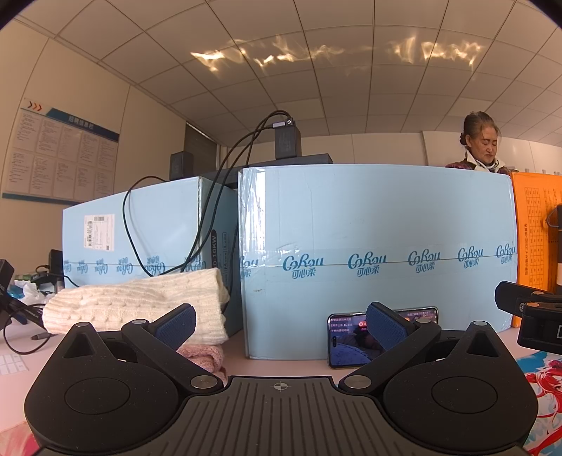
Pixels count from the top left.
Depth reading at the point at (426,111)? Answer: 2.9m
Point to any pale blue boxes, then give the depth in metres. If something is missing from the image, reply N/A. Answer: (379,260), 0.3m
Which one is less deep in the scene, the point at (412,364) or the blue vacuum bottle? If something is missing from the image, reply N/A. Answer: N/A
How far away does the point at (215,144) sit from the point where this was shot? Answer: 4.2m
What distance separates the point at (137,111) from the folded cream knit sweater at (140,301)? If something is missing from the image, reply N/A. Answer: 2.9m
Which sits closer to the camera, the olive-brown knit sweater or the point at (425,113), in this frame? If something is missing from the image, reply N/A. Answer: N/A
